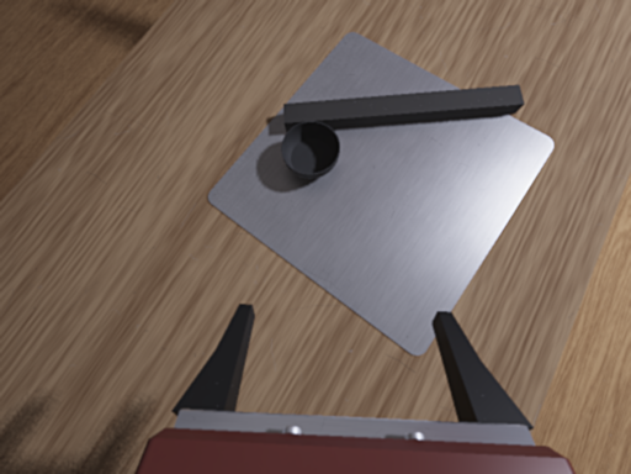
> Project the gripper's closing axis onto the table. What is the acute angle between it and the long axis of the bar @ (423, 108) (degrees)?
about 5°
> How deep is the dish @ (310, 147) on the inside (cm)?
about 2.2 cm
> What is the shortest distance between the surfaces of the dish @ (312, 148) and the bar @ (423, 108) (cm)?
about 0.7 cm
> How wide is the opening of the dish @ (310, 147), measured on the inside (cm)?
about 6.1 cm
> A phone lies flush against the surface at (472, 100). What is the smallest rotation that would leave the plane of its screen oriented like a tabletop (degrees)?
about 0°
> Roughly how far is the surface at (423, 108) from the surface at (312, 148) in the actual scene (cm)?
about 13.2 cm
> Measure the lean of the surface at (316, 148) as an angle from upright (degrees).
about 90°
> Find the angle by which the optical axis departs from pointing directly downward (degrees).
about 14°
